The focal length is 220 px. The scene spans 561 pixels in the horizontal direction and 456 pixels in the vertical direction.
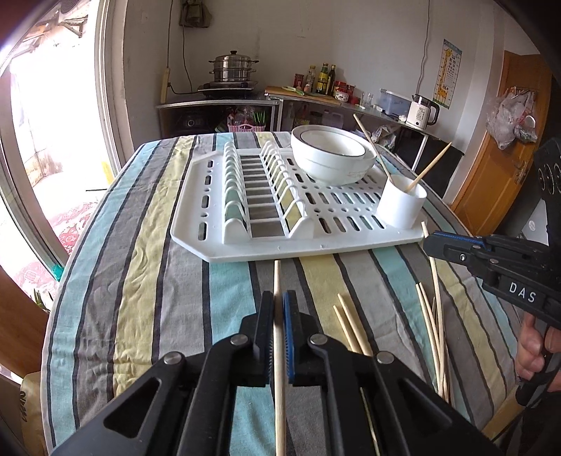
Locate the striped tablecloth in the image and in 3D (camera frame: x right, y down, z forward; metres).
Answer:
[140, 280], at (-0.151, 0.044, 0.201)

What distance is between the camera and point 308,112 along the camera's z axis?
1.33m

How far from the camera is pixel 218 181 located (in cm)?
33.4

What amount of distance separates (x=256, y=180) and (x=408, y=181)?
25.2 centimetres

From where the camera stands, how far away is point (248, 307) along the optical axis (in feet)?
0.66

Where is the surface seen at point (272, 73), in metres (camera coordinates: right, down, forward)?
(-0.033, -1.204, 1.201)

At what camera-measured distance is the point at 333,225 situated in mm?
287

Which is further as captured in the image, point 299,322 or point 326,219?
point 326,219

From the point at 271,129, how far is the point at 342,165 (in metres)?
1.00

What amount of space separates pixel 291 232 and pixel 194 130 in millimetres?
1288

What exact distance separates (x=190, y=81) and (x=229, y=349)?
5.827 ft

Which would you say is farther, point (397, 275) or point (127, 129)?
point (127, 129)

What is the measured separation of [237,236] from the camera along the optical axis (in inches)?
9.23

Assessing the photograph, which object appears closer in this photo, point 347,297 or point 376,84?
point 347,297

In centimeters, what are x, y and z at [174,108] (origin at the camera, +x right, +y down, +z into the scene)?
(-65.9, -85.1, 108.2)

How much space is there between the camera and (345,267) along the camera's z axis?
24.5 centimetres

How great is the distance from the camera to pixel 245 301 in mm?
204

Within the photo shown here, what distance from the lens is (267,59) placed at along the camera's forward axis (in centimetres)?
112.7
